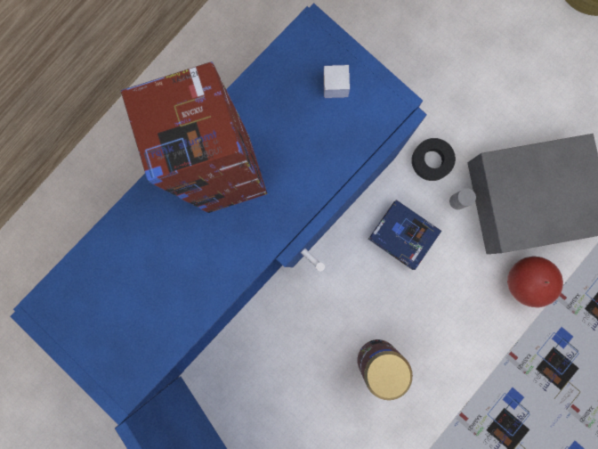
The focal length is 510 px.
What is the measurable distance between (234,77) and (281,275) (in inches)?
13.36

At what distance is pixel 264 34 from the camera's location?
0.863 metres

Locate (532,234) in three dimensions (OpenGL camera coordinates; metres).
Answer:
(0.347, -0.015, -0.751)

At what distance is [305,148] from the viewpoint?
1.951 ft

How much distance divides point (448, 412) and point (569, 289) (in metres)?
0.823

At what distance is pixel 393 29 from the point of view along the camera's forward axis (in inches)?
33.73

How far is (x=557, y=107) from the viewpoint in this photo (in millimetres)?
837

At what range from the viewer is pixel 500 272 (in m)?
0.817

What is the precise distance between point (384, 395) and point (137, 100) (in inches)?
19.83

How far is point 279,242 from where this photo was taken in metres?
0.586

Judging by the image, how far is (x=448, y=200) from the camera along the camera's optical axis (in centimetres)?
82.9

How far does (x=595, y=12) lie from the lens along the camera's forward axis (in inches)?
32.90

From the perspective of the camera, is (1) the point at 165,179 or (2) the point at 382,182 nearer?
(1) the point at 165,179

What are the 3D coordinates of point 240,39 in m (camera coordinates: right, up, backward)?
(-0.098, 0.312, -0.863)

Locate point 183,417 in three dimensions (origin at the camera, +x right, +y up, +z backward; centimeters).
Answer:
(-16.3, -27.3, -72.7)

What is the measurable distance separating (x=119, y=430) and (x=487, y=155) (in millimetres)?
618

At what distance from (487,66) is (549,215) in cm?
27.3

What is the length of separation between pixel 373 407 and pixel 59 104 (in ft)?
2.242

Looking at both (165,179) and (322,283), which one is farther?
(322,283)

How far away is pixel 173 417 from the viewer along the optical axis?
695mm
